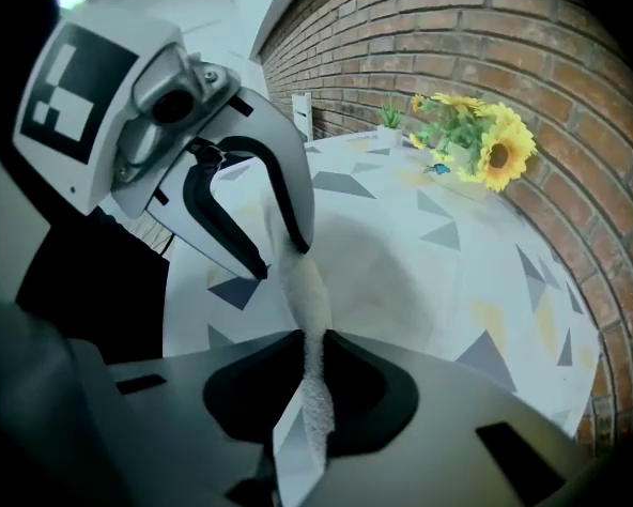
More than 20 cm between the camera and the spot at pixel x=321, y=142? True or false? True
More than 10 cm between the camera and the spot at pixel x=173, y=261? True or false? True
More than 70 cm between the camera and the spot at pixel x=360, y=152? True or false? False
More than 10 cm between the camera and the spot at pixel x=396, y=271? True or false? True
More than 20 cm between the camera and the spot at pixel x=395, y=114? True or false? True
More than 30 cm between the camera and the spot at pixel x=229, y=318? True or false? False
